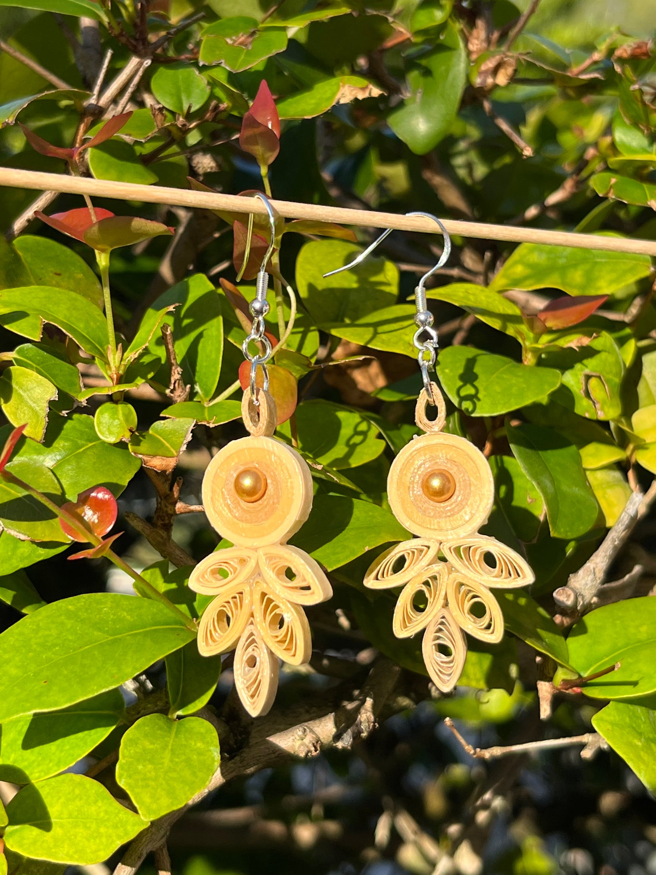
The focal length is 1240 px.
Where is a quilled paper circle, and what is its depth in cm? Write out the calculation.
Pixel: (273, 501)
Edge pixels: (214, 526), (302, 458)
Apparent span = √((302 - 214)² + (526 - 458)²) = 111 px
Actual span ≈ 1.6 cm
Distance = focal length × actual span / apparent span = 1240 × 1.6 / 111 = 17.9 cm
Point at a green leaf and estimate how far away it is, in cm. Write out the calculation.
Pixel: (433, 93)
Edge pixels: (412, 150), (456, 26)
Apparent span = √((456 - 412)² + (150 - 26)²) = 132 px
Actual span ≈ 2.6 cm
Distance = focal length × actual span / apparent span = 1240 × 2.6 / 132 = 24.4 cm
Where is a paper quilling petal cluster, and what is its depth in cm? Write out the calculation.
Pixel: (446, 549)
Edge pixels: (433, 383), (454, 685)
Apparent span = √((454 - 433)² + (685 - 383)²) = 303 px
Actual span ≈ 4.6 cm
Distance = focal length × actual span / apparent span = 1240 × 4.6 / 303 = 18.8 cm
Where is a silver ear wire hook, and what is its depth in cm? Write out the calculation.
Pixel: (261, 311)
Edge pixels: (254, 403), (268, 199)
Apparent span = √((268 - 254)² + (403 - 199)²) = 204 px
Actual span ≈ 3.2 cm
Distance = focal length × actual span / apparent span = 1240 × 3.2 / 204 = 19.5 cm
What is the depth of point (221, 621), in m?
0.185
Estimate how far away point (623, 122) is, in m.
0.241
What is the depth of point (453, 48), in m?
0.241
